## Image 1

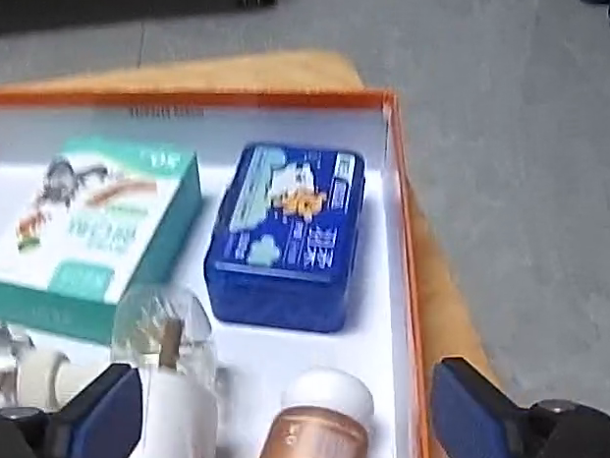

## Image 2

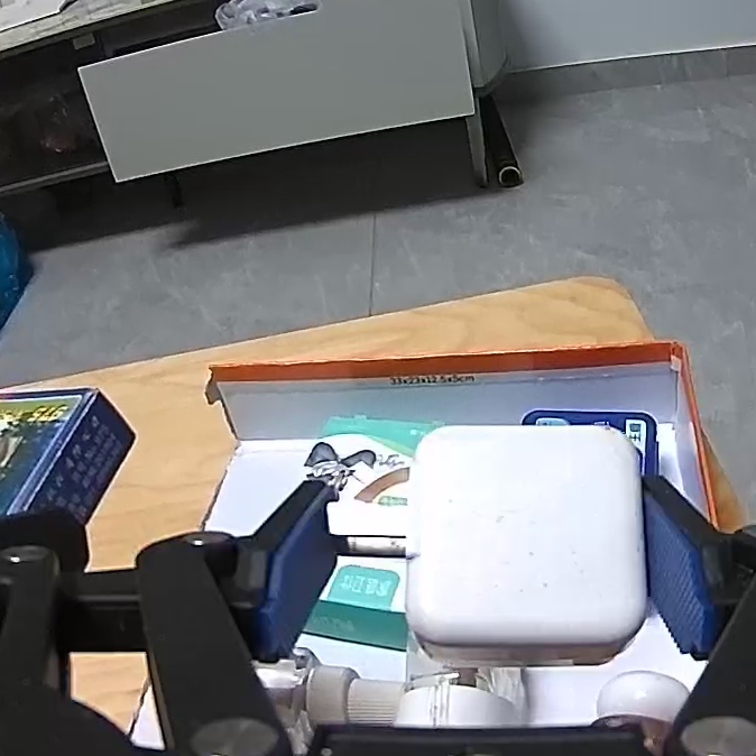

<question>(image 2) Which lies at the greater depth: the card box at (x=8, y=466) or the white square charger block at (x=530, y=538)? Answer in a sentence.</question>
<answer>Comparing how far the card box at (x=8, y=466) and the white square charger block at (x=530, y=538) are from the camera, the farther is the card box.</answer>
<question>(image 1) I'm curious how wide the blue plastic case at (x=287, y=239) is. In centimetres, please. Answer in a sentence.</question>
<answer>The physical width of the blue plastic case at (x=287, y=239) comes out to 6.1 cm.</answer>
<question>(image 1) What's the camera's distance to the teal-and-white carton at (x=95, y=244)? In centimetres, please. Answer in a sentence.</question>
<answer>The teal-and-white carton at (x=95, y=244) is at a depth of 30.8 cm.</answer>
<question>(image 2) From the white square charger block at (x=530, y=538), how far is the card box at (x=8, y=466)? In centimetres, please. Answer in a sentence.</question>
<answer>The segment joining the white square charger block at (x=530, y=538) and the card box at (x=8, y=466) has a length of 12.6 cm.</answer>
